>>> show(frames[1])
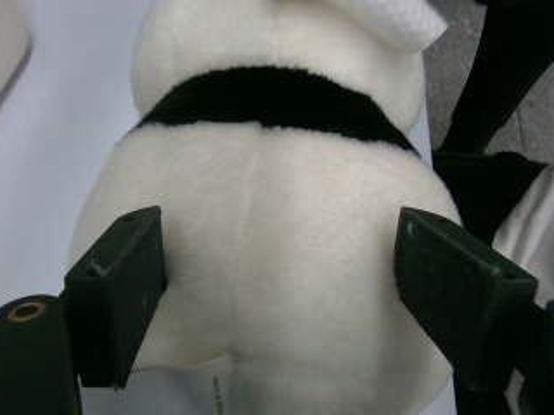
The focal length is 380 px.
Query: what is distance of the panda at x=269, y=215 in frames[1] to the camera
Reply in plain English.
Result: Around 3.9 inches.
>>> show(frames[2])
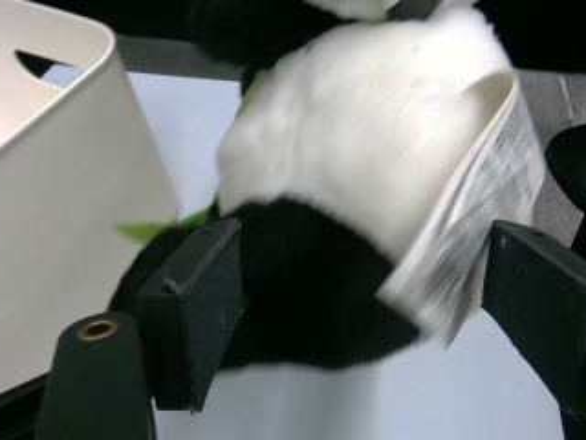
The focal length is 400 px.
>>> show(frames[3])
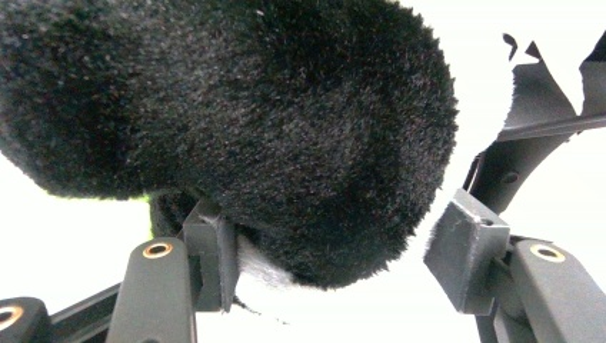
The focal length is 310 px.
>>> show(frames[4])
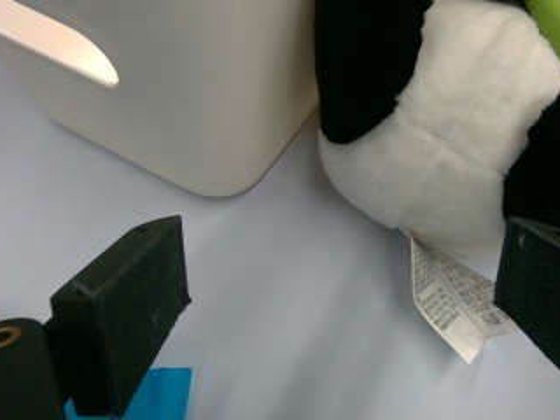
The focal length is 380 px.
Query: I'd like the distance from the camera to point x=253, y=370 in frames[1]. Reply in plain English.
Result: Its depth is about 3.7 inches.
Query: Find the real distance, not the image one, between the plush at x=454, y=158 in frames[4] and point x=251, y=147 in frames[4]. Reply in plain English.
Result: The distance is about 3.8 inches.
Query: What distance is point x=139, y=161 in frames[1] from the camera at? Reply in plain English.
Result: I'd say 4.8 inches.
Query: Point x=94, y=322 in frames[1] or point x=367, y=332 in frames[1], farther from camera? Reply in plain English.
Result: Farther: point x=367, y=332 in frames[1]
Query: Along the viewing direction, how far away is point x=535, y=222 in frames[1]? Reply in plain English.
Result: 11.6 inches from the camera.
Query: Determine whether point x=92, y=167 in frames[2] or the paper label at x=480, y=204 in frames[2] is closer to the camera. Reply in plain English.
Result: The paper label at x=480, y=204 in frames[2], by the look of it.
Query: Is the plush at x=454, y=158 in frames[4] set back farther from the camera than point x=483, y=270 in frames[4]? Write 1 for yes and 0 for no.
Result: 0
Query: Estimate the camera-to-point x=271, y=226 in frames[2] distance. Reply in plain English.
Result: Around 4.7 inches.
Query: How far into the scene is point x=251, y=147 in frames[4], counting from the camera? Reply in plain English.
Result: About 7.6 inches from the camera.
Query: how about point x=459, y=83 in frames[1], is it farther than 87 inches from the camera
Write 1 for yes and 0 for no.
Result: 0
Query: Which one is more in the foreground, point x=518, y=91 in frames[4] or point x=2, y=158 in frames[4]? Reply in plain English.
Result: That's point x=518, y=91 in frames[4].
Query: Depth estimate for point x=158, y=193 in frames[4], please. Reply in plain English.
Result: Depth: 9.4 inches.
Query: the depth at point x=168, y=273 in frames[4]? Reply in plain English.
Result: Maybe 3.5 inches.
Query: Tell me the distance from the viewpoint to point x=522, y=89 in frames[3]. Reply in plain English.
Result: It's 12.8 inches away.
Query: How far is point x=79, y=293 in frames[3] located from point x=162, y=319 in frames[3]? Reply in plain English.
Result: ~9.6 inches
